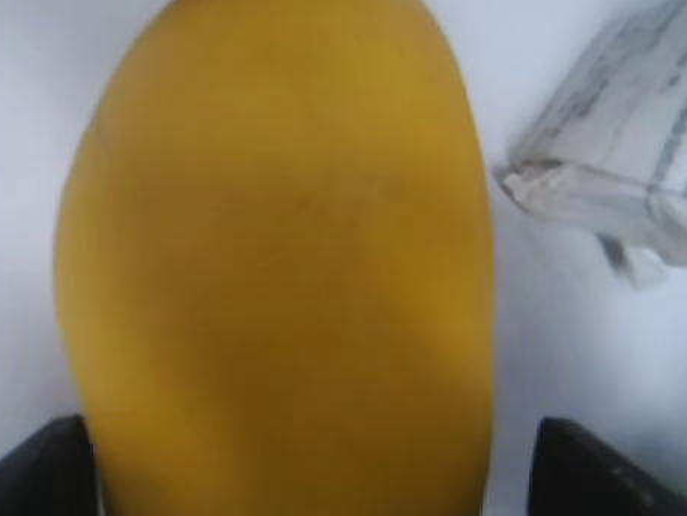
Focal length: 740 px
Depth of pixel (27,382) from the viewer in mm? 129 millimetres
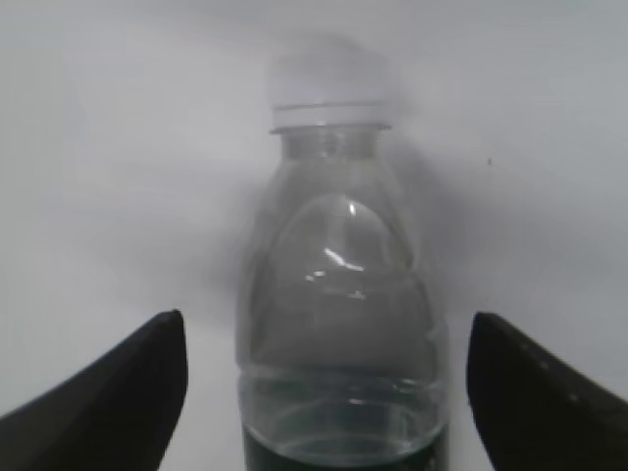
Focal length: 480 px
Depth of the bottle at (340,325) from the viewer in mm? 154 millimetres
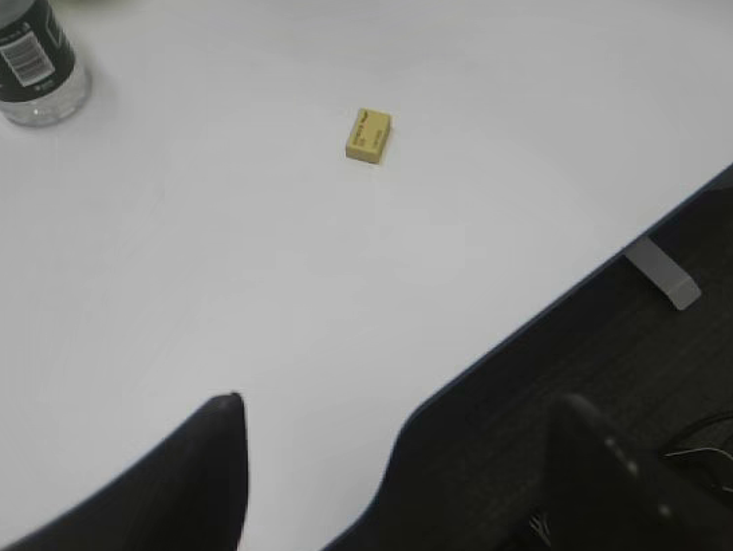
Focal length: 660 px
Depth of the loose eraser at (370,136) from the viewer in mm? 400 millimetres
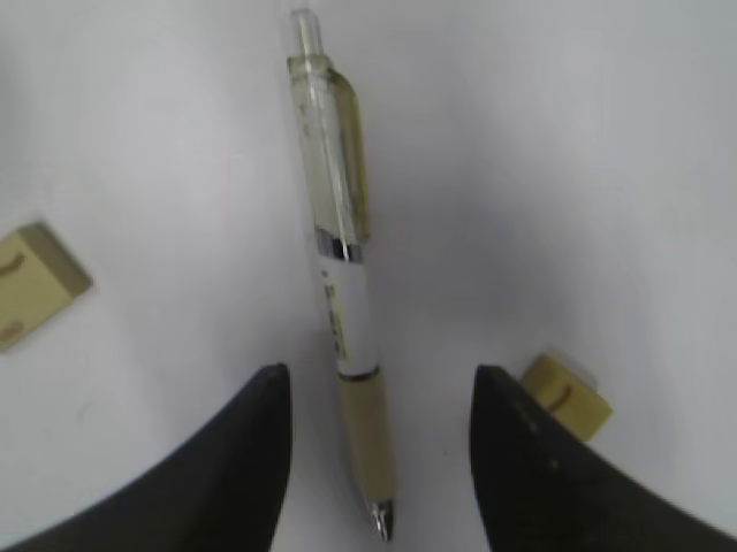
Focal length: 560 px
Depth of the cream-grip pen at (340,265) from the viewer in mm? 143 millimetres
